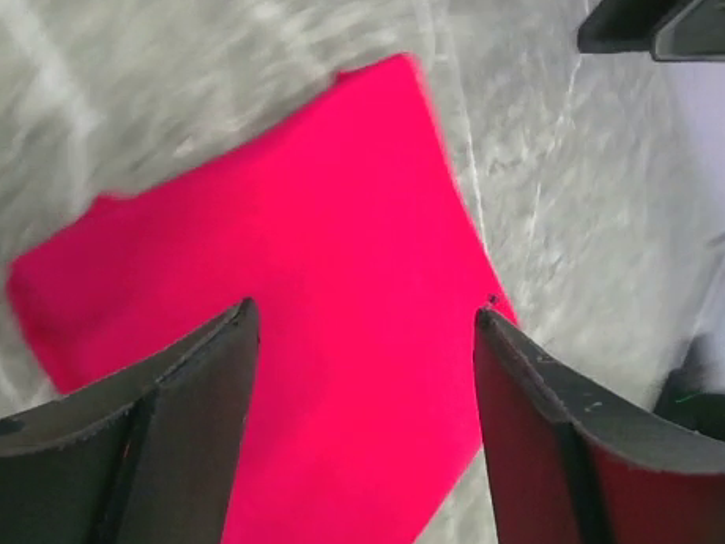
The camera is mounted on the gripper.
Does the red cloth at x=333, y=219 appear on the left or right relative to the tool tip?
Left.
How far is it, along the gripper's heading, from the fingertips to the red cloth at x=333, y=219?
11.9cm.
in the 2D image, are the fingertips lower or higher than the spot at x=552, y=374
Higher.
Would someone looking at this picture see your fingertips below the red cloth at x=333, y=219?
Yes.
